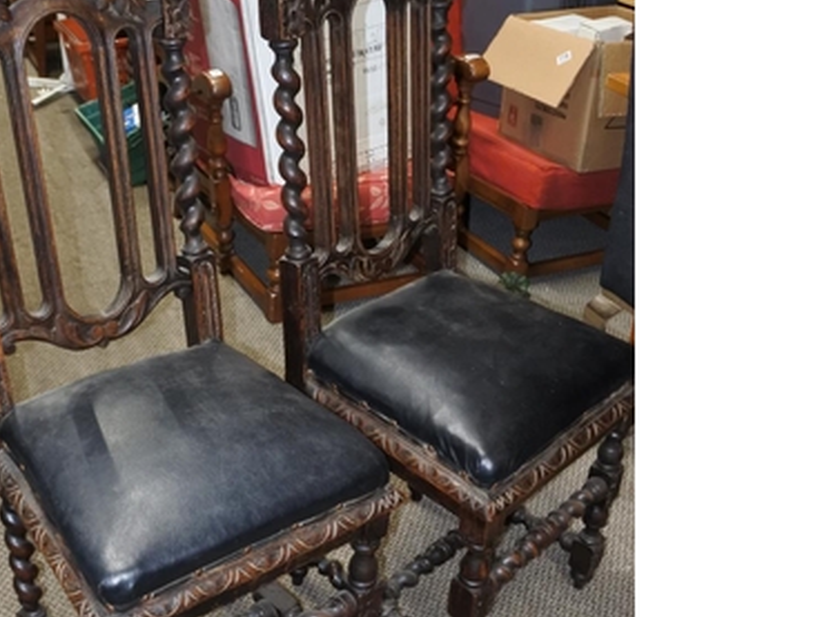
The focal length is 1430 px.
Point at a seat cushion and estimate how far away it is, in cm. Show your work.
Location: (181, 464)
Edge pixels: (30, 477), (377, 451)
Size in pixels = sqrt((377 - 30)^2 + (477 - 451)^2) = 348 px
Physical size ≈ 46.0 cm
Depth = focal length * physical size / size in pixels = 1430 * 46.0 / 348 = 189.0 cm
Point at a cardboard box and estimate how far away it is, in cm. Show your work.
Location: (562, 87)
Edge pixels: (531, 14), (598, 170)
Size in pixels = sqrt((598 - 531)^2 + (170 - 14)^2) = 170 px
Physical size ≈ 35.4 cm
Depth = focal length * physical size / size in pixels = 1430 * 35.4 / 170 = 297.8 cm
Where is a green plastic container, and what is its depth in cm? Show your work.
Location: (132, 134)
Edge pixels: (96, 99), (145, 181)
Size in pixels = sqrt((145 - 96)^2 + (181 - 99)^2) = 96 px
Physical size ≈ 27.0 cm
Depth = focal length * physical size / size in pixels = 1430 * 27.0 / 96 = 402.2 cm
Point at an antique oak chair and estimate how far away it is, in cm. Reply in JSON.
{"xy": [141, 426], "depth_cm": 192.3}
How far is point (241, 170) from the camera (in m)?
3.247
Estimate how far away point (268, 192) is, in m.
3.113
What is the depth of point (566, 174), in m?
3.023
